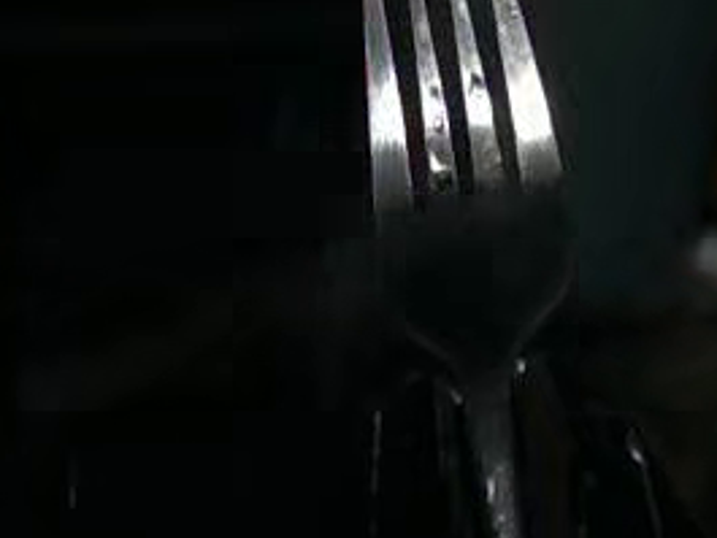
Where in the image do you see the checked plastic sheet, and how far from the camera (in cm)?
no checked plastic sheet in this image

